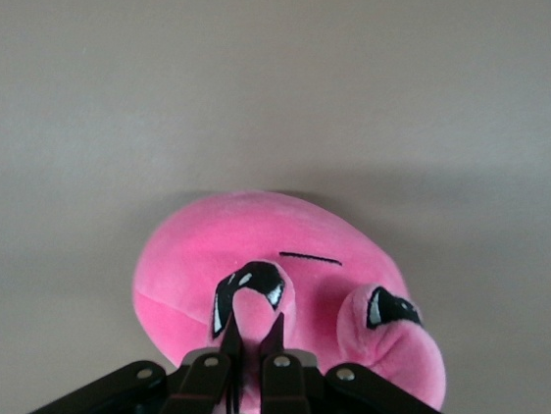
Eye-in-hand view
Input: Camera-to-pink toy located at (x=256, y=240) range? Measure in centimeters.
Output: The depth is 21.7 cm.
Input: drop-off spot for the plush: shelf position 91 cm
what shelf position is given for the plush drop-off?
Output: the drop-off shelf position is 91 cm.
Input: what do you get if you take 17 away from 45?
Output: 45 minus 17 is 28.
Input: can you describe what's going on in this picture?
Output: a black gripper is reaching in from the bottom of the frame and has its jaws at a pink plush toy with black and white patches. the toy is in front of a plain grayish surface, and nothing else is around it.
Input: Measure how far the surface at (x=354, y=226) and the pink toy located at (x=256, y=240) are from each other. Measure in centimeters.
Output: ~14.0 cm
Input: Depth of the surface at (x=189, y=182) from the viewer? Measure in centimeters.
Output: The surface at (x=189, y=182) sits about 32.2 cm away.
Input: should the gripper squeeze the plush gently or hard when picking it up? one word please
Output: gently
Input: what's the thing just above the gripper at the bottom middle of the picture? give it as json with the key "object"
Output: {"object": "pink plush toy"}
